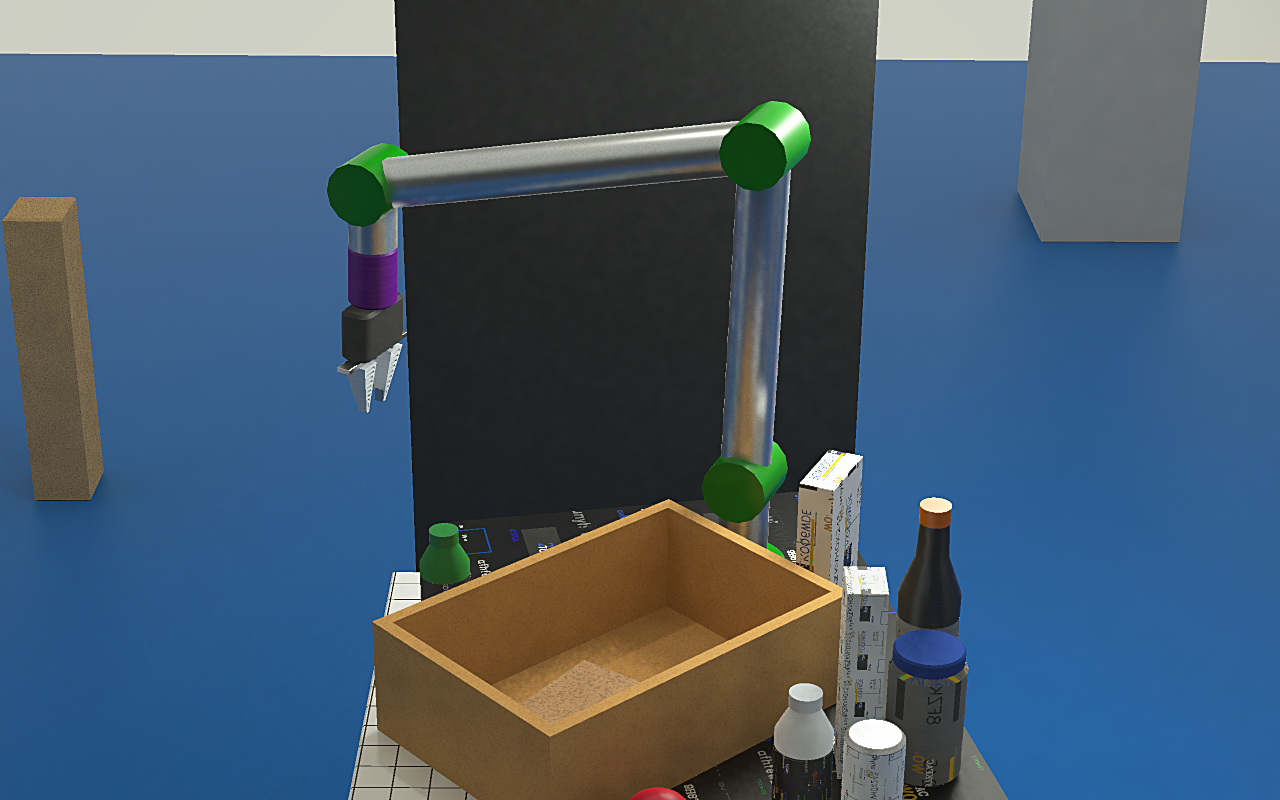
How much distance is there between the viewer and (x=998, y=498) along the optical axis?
4.145m

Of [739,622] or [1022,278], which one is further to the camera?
[1022,278]

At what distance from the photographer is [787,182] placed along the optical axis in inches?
88.18

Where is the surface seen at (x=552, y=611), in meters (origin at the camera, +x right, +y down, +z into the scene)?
(-0.088, 0.213, 2.282)

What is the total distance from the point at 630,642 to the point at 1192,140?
409.7 centimetres

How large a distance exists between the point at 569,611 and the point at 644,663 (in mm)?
92

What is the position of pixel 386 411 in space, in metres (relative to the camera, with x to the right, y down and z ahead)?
(-0.498, 0.023, 4.462)

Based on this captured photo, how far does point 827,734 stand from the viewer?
2.010 meters

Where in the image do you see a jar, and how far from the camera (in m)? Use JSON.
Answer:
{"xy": [928, 704], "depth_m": 2.060}

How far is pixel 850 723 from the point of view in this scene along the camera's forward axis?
209.0cm

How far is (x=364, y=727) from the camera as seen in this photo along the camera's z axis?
2.192 metres

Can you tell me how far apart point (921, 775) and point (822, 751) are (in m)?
0.135

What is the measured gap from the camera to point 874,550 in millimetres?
3962

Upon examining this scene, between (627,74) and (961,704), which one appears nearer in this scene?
(961,704)

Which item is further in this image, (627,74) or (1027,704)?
(1027,704)

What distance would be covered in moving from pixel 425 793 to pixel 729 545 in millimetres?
411

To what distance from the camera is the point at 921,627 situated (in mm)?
2144

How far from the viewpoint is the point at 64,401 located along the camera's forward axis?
4.019m
